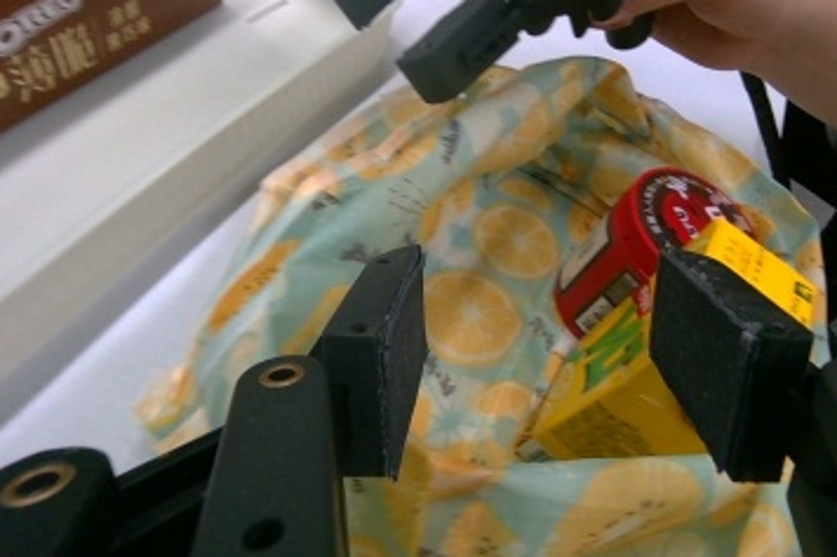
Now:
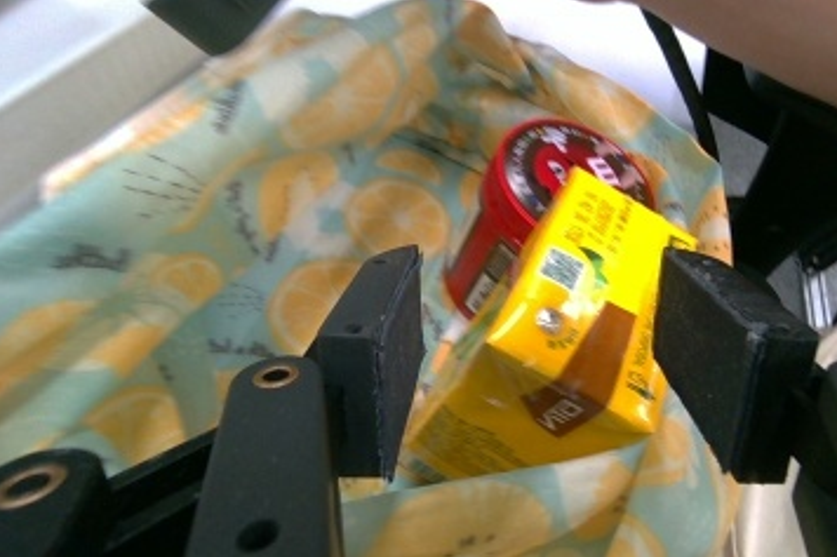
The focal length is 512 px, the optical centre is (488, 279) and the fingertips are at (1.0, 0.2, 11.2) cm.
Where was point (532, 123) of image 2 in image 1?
[657, 171]
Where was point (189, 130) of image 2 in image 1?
[426, 160]
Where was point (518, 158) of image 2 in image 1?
[648, 201]
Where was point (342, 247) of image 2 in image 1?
[470, 261]
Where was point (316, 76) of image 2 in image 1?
[506, 121]
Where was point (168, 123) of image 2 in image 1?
[413, 154]
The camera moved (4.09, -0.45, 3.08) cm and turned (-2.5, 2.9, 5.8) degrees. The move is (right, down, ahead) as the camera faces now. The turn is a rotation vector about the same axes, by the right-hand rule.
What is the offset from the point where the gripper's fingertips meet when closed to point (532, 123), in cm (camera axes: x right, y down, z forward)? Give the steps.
Same point in image 1: (657, 171)
Lens distortion: small
With the camera's turn undone = (657, 171) rotated by (2.5, -2.9, -5.8) degrees = (618, 134)
Parallax in x = 618 − 532 = 86 px
Pixels from centre = 618 − 488 = 130 px
Depth = (focal length × move right − pixels from centre × move ahead) ÷ parallax = (512 × 4.09 − 130 × 3.08) ÷ 86 = (2094.08 − 400.4) ÷ 86 = 1693.68 ÷ 86 = 19.7 cm
Right of the camera = (x − centre x) × depth ÷ focal length = (532 − 488) × 19.7 ÷ 512 = 1.7 cm
Down from the camera = (y − centre y) × depth ÷ focal length = (123 − 279) × 19.7 ÷ 512 = -6.0 cm
Offset = (right, down, depth) − fingertips = (1.7, -6.0, 19.7) − (1.0, 0.2, 11.2) = (0.7, -6.2, 8.5) cm
Between the fingers? no
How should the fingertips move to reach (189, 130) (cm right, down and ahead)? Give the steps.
Same point in image 1: (426, 160)
Lens distortion: small
With the camera's turn undone = (426, 160) rotated by (2.5, -2.9, -5.8) degrees = (386, 144)
Parallax in x = 386 − 189 = 197 px
Pixels from centre = 386 − 488 = -102 px
Depth = (focal length × move right − pixels from centre × move ahead) ÷ parallax = (512 × 4.09 − (-102) × 3.08) ÷ 197 = (2094.08 − (-314.16)) ÷ 197 = 2408.24 ÷ 197 = 12.2 cm
Right of the camera = (x − centre x) × depth ÷ focal length = (189 − 488) × 12.2 ÷ 512 = -7.1 cm
Down from the camera = (y − centre y) × depth ÷ focal length = (130 − 279) × 12.2 ÷ 512 = -3.6 cm
Offset = (right, down, depth) − fingertips = (-7.1, -3.6, 12.2) − (1.0, 0.2, 11.2) = (-8.1, -3.8, 1.0) cm
Between the fingers? no
